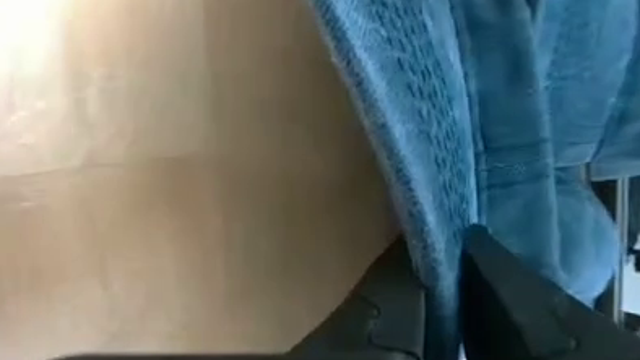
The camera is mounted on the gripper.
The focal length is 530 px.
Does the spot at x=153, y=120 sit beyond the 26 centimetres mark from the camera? Nope.
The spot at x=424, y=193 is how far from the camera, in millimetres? The spot at x=424, y=193 is at a depth of 86 millimetres.
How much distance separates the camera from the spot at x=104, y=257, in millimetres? The spot at x=104, y=257 lies at roughly 107 millimetres from the camera.
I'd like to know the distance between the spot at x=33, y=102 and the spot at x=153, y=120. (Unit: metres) Measured point to point, the spot at x=33, y=102 and the spot at x=153, y=120 are 0.022 metres apart.
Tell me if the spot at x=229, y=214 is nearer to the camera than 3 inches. Nope.
